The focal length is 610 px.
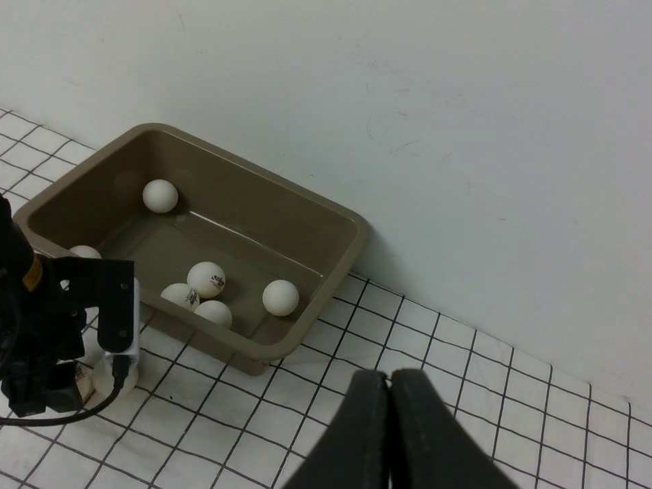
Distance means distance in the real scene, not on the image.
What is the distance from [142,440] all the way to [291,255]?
277 mm

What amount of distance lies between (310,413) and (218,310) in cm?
14.1

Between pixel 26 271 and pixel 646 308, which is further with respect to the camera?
pixel 646 308

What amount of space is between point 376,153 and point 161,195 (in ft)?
0.89

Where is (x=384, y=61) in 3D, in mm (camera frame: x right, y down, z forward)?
(54, -171, 575)

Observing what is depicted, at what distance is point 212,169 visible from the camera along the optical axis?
2.412 ft

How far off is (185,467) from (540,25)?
487 millimetres

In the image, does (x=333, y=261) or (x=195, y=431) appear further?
(x=333, y=261)

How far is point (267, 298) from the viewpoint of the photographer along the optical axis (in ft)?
2.23

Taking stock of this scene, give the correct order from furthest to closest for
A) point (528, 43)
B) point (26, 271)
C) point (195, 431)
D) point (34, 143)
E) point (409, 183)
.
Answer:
point (34, 143) → point (409, 183) → point (195, 431) → point (528, 43) → point (26, 271)

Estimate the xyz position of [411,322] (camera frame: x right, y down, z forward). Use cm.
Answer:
(10.1, 9.3, 72.6)

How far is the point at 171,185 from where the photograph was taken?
759mm

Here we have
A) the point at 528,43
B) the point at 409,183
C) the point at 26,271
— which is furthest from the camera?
the point at 409,183

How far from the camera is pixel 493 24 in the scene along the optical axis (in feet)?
1.67

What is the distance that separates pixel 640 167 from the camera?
0.53m

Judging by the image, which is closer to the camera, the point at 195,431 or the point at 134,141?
the point at 195,431

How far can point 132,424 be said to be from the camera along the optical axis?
1.909ft

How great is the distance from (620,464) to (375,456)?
67.2cm

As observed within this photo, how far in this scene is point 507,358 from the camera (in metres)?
0.72

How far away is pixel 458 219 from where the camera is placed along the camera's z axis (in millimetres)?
648

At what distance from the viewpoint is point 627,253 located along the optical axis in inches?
23.01

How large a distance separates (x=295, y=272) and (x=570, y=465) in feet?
1.23

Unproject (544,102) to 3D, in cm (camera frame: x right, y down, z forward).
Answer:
(19.1, -12.4, 53.0)
